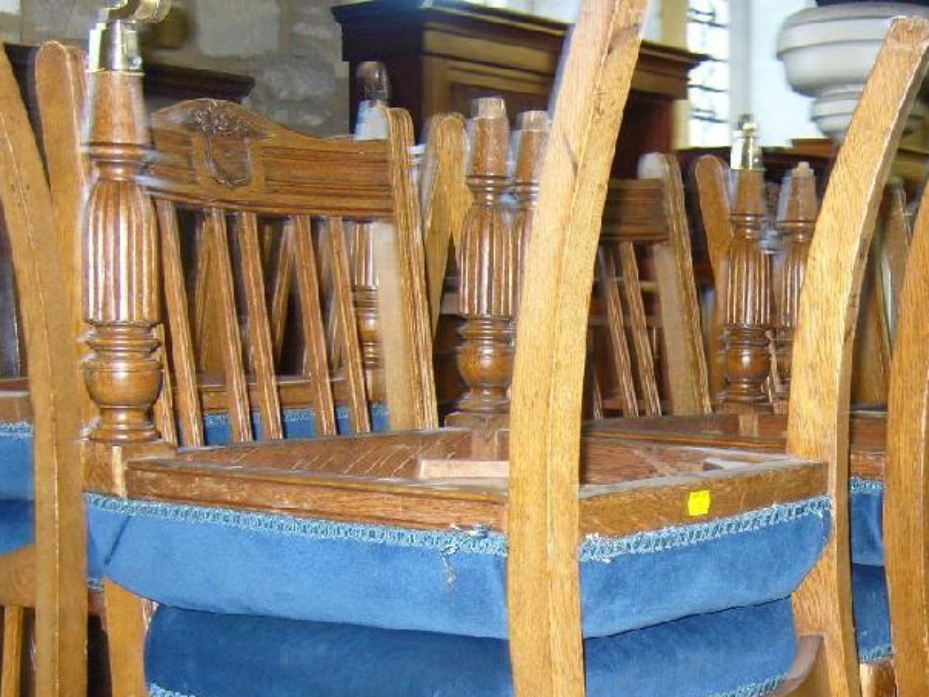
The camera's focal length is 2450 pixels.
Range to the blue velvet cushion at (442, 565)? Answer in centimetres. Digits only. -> 179.1
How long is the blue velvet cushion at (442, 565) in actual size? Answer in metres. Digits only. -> 0.540
